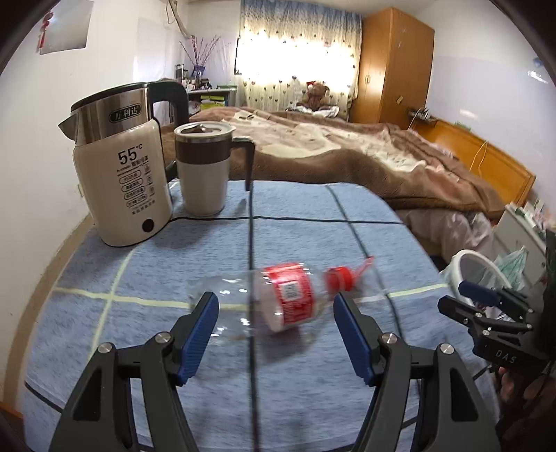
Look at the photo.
longest extent of the red label at (x=290, y=281): 5.1 cm
distant one of the mug at (x=205, y=145), the red cap at (x=340, y=278): The mug
